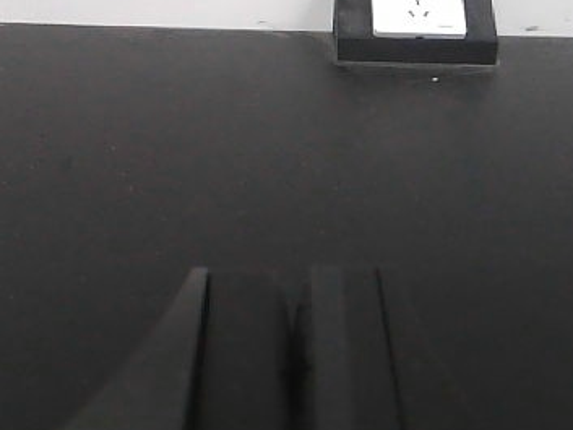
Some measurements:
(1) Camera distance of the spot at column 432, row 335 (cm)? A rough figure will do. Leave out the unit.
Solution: 40
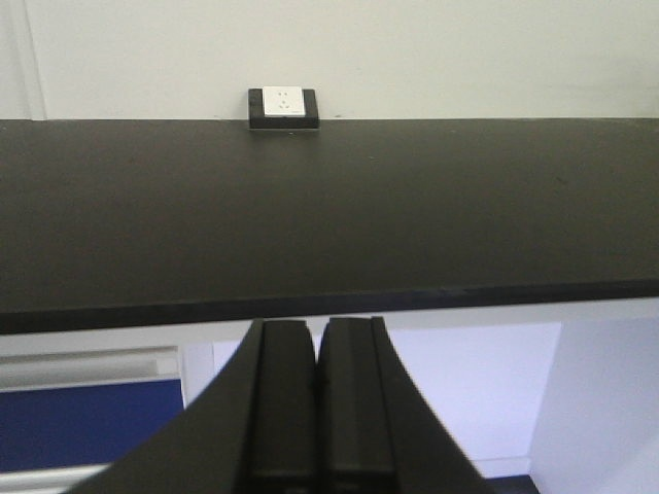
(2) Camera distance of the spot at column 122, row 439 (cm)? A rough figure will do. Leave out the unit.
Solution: 56
